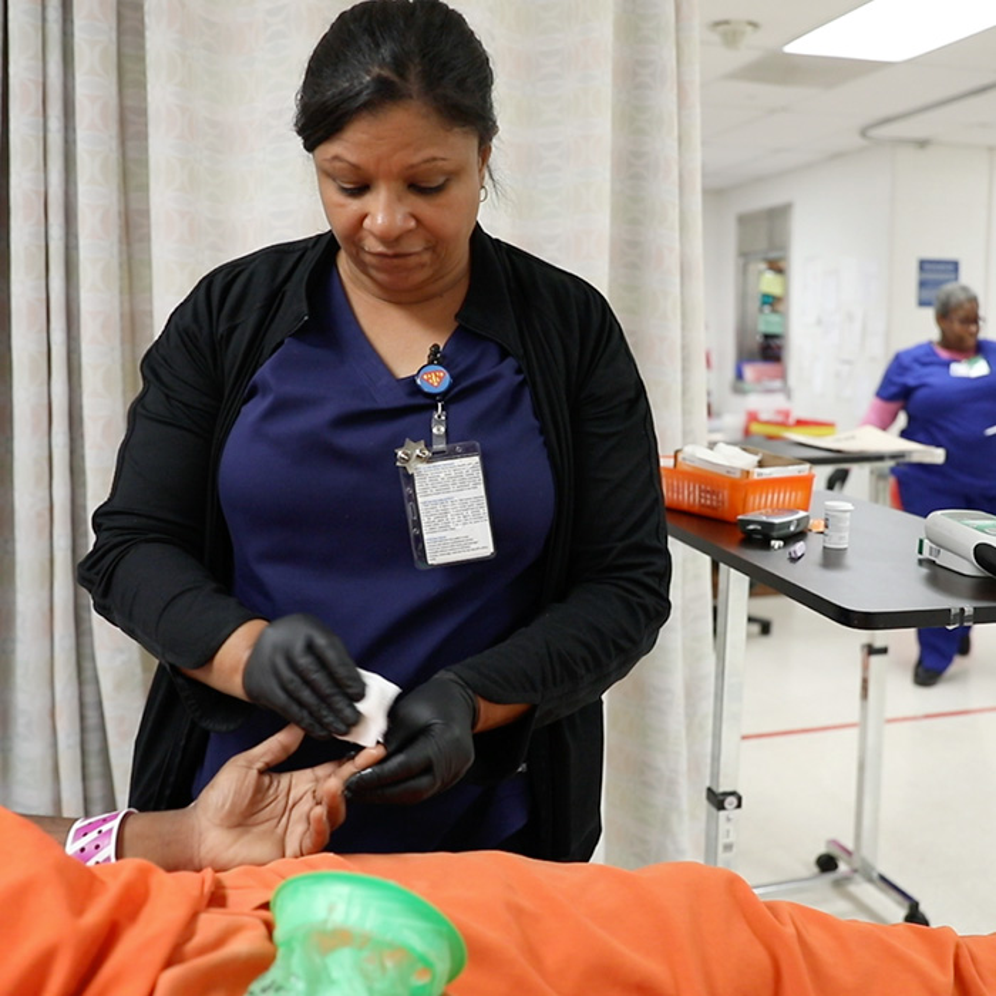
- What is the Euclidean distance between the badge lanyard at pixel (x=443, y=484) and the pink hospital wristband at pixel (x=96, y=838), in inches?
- Roughly 17 inches in a straight line.
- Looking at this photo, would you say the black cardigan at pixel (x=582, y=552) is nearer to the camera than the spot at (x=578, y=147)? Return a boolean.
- true
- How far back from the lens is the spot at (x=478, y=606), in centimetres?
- That's 145 centimetres.
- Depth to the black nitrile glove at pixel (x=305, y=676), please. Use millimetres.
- Maybe 1307 millimetres.
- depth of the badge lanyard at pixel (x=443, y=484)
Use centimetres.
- About 141 centimetres.
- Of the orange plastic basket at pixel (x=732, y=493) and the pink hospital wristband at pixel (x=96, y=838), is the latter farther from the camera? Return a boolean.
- false
